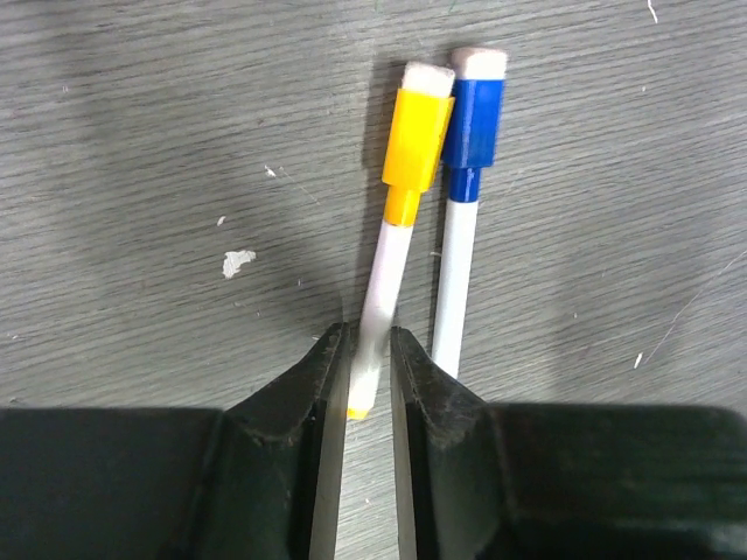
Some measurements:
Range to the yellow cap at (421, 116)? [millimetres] 115 millimetres.
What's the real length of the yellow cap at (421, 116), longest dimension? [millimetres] 35 millimetres.
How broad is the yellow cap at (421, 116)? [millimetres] 14 millimetres.
